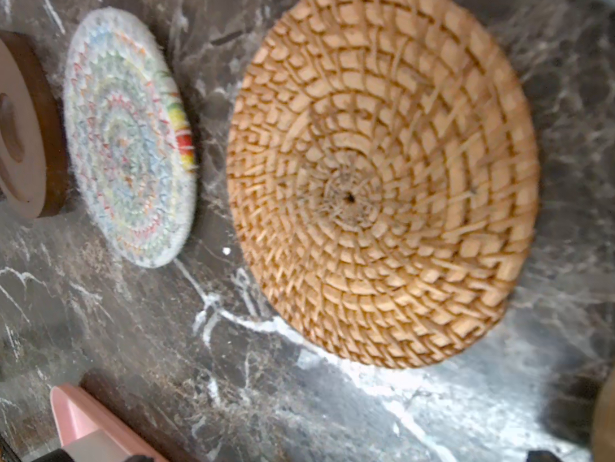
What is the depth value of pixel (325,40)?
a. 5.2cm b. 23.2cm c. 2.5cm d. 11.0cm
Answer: d. 11.0cm
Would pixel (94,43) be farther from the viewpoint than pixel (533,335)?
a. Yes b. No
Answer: a. Yes
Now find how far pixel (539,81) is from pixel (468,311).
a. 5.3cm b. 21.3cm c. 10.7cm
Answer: a. 5.3cm
